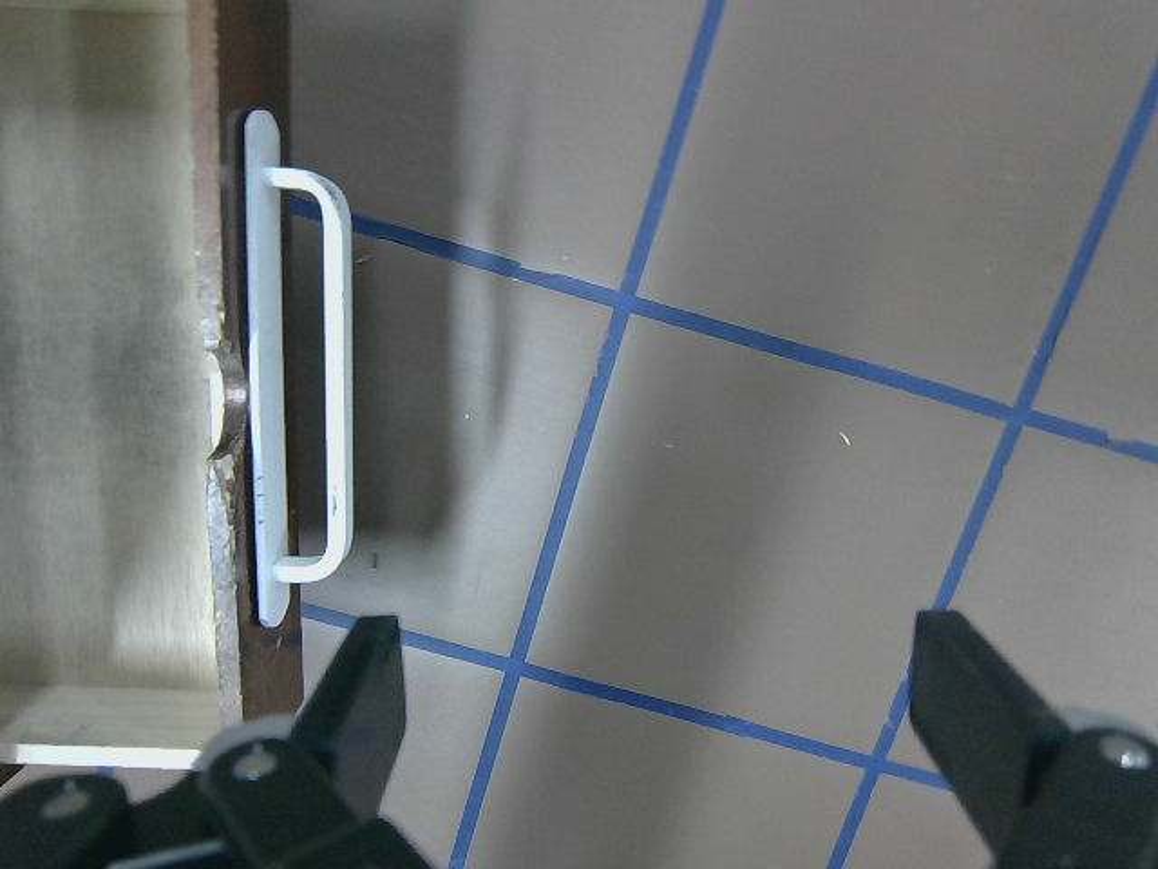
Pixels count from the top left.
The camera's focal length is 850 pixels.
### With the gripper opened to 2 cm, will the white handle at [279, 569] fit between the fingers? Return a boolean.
false

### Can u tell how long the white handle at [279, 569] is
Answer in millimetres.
approx. 163 mm

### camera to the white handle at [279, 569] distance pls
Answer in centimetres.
approx. 34.4 cm

